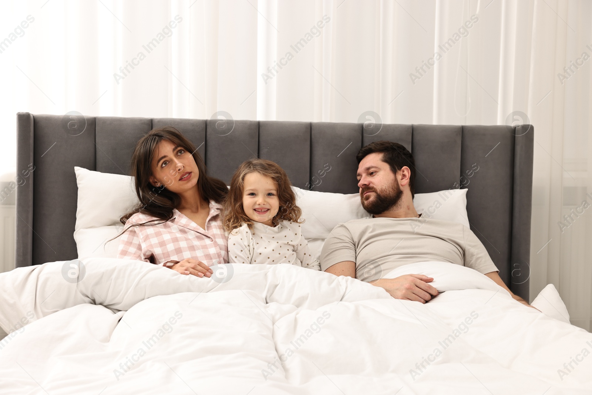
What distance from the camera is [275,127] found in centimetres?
177

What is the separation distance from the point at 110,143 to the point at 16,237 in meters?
0.51

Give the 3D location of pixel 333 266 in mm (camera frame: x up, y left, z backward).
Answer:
(-247, -133, -1449)

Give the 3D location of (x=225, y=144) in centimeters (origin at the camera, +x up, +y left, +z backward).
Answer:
(23, 30, -174)

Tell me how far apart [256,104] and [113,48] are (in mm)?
714

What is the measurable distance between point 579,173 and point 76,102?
255cm

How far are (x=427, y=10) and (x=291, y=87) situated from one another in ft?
2.62

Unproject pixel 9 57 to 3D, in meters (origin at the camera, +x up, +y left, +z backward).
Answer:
(0.65, 1.33, -1.89)

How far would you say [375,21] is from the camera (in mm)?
2018

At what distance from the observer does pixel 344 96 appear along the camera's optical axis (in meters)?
2.05

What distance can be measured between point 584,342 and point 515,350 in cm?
13

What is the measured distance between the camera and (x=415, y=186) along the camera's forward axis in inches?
71.6

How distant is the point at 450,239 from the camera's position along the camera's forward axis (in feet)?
5.08

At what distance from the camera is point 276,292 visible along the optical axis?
108cm

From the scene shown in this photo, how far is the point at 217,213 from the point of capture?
1.52 m

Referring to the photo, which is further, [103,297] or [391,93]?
[391,93]

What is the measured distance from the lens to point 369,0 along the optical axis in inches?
79.1

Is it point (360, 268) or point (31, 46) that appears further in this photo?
point (31, 46)

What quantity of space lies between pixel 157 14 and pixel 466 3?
1.53 meters

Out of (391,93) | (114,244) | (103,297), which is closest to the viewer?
(103,297)

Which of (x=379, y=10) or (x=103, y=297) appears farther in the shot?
(x=379, y=10)

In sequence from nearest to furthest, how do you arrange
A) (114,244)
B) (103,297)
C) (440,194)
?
(103,297)
(114,244)
(440,194)

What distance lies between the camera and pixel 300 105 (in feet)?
6.66
